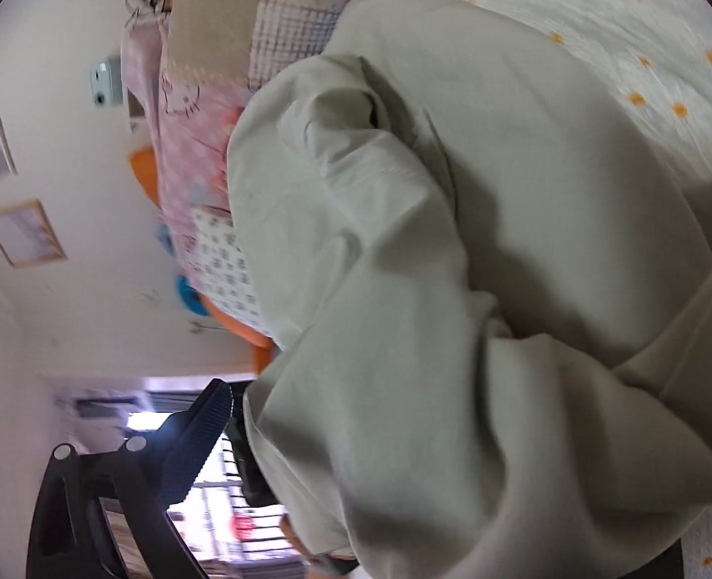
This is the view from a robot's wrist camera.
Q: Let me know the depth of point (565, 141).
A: 3 inches
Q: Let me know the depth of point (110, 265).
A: 52 inches
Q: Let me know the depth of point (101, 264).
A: 51 inches
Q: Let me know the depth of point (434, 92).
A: 5 inches
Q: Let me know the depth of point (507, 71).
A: 3 inches
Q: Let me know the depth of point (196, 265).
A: 42 inches
